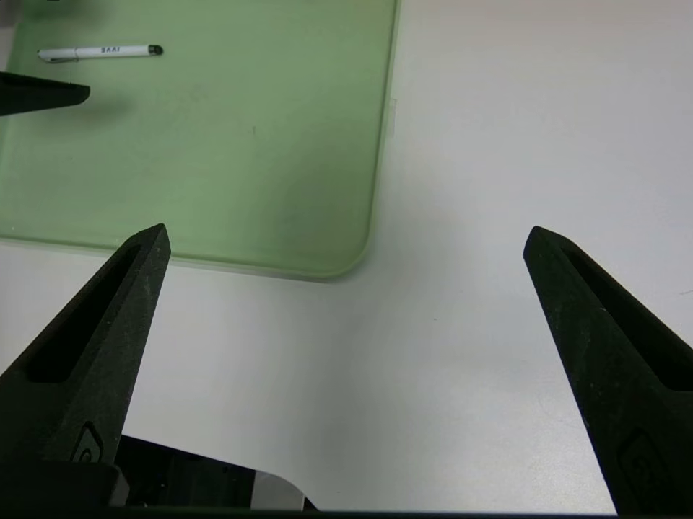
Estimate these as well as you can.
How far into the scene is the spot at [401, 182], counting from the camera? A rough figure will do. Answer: 34 centimeters
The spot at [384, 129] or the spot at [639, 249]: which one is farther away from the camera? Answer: The spot at [384, 129]
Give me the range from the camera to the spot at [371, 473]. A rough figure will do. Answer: 32 centimeters
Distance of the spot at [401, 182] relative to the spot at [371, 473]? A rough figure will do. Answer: 20 centimeters
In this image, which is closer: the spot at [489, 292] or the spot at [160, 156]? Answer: The spot at [489, 292]
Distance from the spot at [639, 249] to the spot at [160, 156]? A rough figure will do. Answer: 36 centimeters
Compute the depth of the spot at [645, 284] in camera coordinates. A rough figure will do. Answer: 30 centimeters
